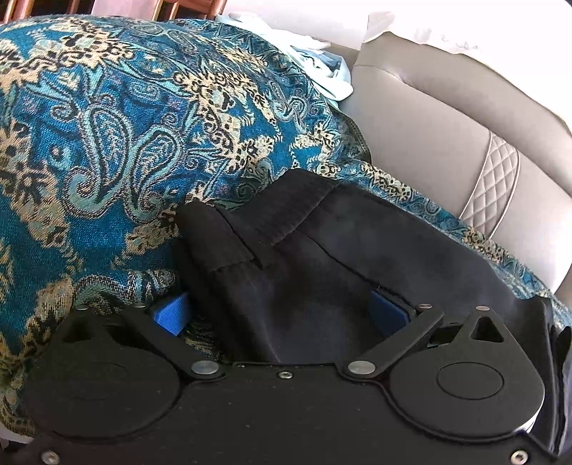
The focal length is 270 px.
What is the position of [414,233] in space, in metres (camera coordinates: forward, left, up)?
(0.191, -0.100, -0.006)

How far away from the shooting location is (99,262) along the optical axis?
123 mm

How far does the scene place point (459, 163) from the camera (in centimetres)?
41.8

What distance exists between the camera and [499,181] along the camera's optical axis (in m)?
0.387

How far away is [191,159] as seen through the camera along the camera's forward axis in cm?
18.1

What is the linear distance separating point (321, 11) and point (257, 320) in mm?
962

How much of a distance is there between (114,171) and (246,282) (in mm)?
97

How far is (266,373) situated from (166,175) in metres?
0.145

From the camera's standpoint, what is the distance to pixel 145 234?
15.3 cm

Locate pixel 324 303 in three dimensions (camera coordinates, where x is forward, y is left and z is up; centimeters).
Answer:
(14.4, -2.2, -4.3)

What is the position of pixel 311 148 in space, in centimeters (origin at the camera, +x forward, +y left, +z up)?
(33.4, -3.3, 9.9)

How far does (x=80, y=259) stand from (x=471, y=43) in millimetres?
752

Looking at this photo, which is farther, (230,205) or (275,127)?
(275,127)

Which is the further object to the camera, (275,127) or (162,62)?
(275,127)

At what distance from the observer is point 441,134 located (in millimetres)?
431

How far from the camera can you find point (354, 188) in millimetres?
209

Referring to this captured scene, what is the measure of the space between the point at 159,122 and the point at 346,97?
460mm

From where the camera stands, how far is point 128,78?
0.136m

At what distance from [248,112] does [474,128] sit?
45.9 centimetres

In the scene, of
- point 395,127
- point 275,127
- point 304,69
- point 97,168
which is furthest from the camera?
point 395,127

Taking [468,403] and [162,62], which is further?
[162,62]

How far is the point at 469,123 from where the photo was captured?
416 millimetres

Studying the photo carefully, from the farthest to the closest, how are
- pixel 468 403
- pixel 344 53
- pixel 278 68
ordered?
1. pixel 344 53
2. pixel 278 68
3. pixel 468 403
